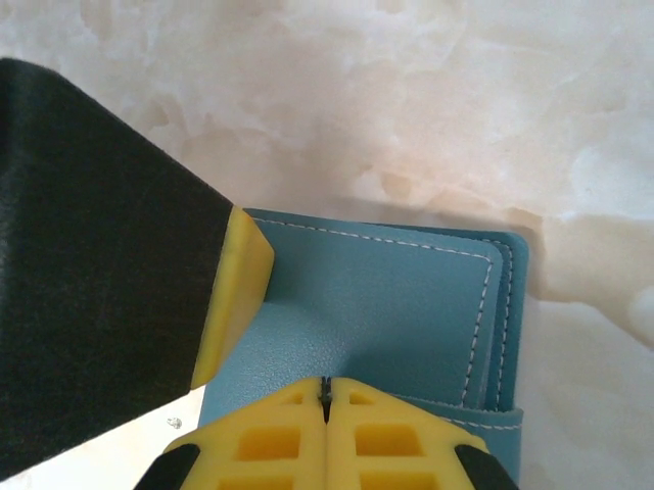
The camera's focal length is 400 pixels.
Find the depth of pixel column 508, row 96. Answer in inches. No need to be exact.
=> 4 in
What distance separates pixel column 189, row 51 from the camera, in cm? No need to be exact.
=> 14 cm
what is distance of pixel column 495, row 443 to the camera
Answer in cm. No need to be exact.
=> 8 cm
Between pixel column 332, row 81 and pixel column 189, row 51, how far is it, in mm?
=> 58 mm
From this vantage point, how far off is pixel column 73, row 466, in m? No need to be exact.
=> 0.13 m
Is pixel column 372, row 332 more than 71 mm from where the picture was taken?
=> yes
